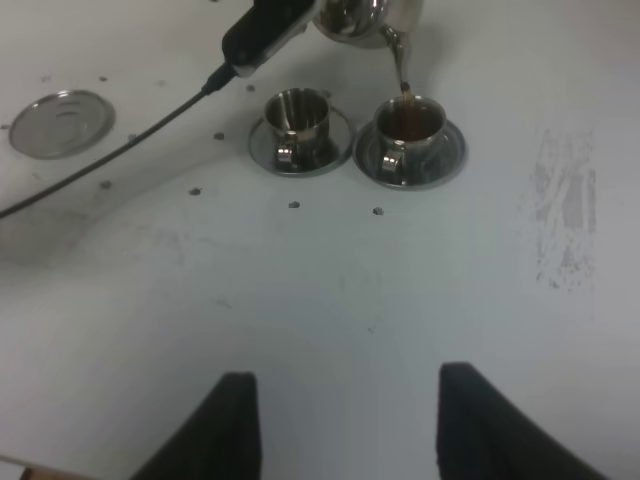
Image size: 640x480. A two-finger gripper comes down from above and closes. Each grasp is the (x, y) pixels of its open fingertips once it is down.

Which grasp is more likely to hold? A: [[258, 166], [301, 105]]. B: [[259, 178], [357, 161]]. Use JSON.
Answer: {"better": "A", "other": "misses"}

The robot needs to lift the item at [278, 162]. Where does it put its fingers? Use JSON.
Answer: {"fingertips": [[250, 146], [344, 132]]}

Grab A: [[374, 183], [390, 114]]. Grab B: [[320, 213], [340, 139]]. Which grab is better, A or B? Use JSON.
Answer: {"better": "A", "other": "misses"}

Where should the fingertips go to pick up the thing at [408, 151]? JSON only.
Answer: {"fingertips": [[357, 164], [461, 157]]}

